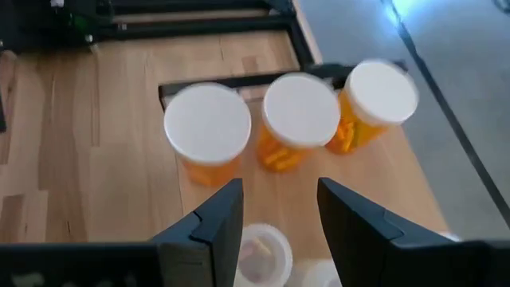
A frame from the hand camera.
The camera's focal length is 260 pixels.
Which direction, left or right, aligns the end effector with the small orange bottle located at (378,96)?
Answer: right
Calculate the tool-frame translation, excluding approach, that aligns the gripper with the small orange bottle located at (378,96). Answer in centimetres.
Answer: 6.1 to the right / 2.8 up
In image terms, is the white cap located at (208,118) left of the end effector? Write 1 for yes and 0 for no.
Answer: 1
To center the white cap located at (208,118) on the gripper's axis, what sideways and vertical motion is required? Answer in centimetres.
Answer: 3.8 to the left / 2.2 up
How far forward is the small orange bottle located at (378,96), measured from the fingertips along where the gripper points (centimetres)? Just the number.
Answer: 6.1
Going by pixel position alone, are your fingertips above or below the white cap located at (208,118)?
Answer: below
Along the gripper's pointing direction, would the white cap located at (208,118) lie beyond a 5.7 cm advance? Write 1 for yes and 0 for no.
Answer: 0
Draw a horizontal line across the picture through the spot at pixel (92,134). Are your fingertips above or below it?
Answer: below
